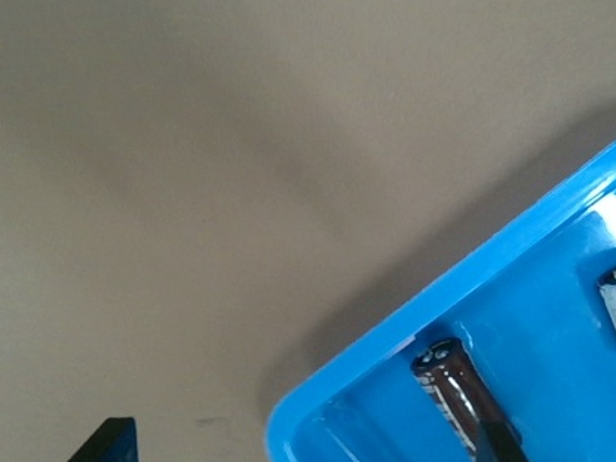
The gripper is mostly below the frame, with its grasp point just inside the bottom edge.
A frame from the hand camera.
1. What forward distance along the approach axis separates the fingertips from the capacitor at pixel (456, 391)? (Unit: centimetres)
Measured along the approach axis, the fingertips are short of the capacitor at pixel (456, 391) by 10.6 cm.
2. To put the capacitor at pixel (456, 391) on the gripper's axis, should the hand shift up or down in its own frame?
In the gripper frame, the vertical direction toward the capacitor at pixel (456, 391) is down.
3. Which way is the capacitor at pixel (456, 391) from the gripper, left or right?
The side of the gripper that the capacitor at pixel (456, 391) is on is the right.
